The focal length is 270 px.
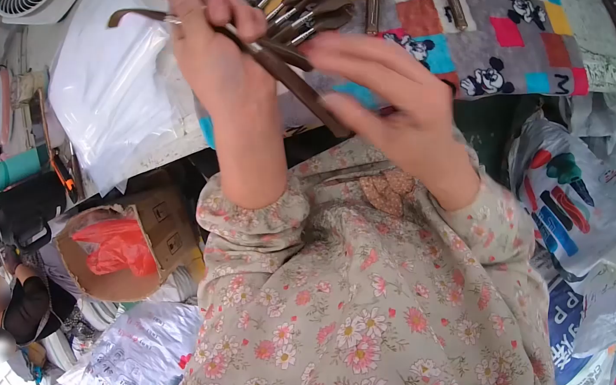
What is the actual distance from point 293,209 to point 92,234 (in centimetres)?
68.6

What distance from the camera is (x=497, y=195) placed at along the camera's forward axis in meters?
0.215

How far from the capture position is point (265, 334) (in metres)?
0.200

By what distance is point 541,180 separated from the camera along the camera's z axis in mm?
418

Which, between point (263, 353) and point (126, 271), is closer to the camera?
point (263, 353)

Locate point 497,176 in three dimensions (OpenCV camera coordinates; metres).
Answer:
(0.587, -0.066, 0.672)

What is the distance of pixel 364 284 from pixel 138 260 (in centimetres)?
63.4

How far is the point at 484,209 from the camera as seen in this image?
0.208m

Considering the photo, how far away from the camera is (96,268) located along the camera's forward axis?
1.918 ft

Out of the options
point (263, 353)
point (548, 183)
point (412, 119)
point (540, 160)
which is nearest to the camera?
point (412, 119)

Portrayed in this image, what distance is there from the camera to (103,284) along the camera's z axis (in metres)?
0.677

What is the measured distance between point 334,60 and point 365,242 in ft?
0.446

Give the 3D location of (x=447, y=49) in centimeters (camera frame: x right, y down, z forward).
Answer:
(15.3, -16.2, 23.4)

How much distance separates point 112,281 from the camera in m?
0.658

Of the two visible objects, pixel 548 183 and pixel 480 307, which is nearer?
pixel 480 307

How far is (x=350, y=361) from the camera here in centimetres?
12.1

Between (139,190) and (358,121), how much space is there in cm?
70.4

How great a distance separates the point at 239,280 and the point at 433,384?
0.680ft

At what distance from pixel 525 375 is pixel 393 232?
193 millimetres

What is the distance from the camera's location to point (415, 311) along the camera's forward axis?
146 mm

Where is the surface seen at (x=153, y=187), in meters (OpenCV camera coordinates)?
(-0.428, -0.023, 0.649)

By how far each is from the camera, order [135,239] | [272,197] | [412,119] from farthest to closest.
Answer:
[135,239] → [272,197] → [412,119]
